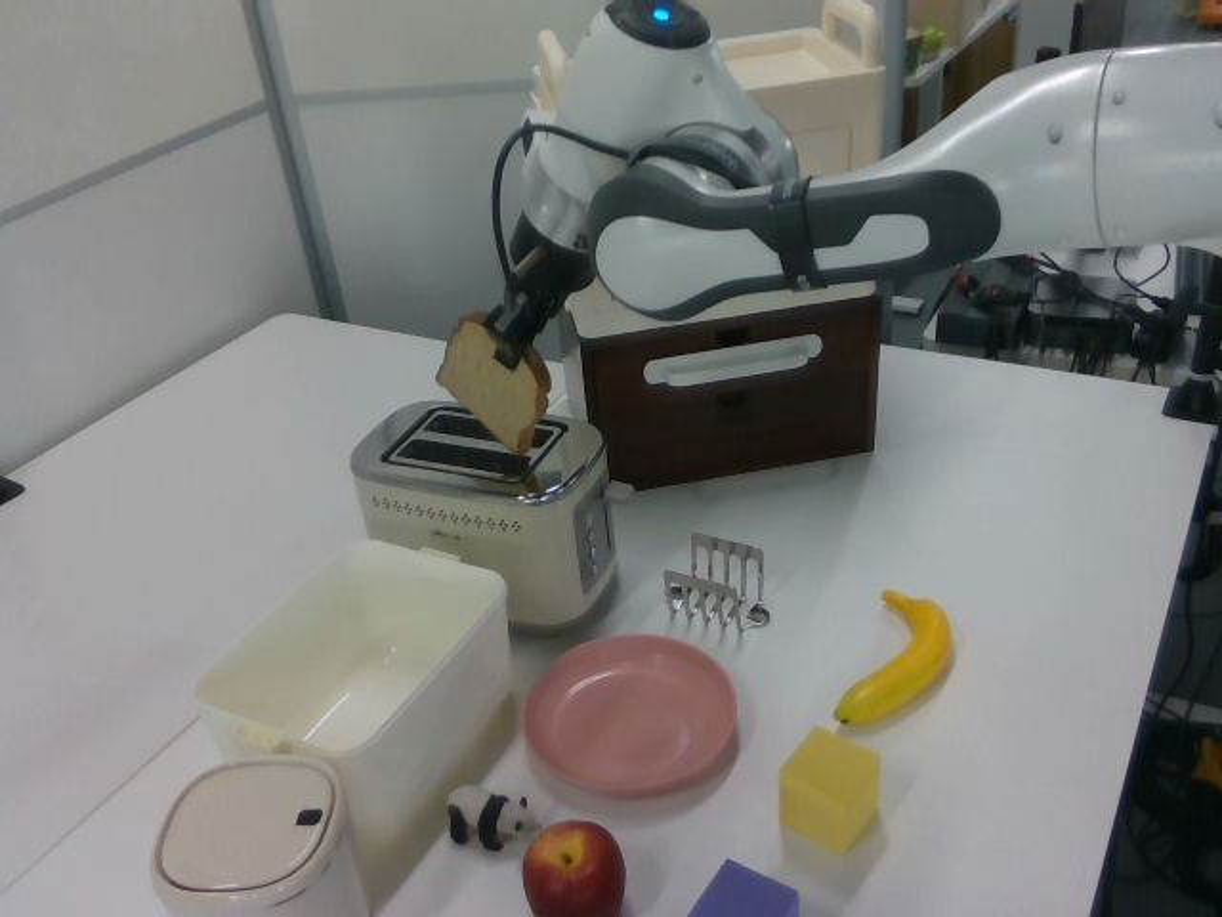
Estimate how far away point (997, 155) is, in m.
0.645
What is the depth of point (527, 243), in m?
0.900
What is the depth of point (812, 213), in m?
0.679
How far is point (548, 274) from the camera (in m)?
0.907
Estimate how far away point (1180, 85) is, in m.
0.609
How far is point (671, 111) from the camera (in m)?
0.779
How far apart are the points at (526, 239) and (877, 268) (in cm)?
31.5
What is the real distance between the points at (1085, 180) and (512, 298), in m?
0.454
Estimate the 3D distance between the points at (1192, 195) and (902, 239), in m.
0.150
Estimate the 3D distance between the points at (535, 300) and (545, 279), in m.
0.027
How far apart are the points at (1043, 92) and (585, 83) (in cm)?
29.4
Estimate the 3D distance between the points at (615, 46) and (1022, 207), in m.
0.278
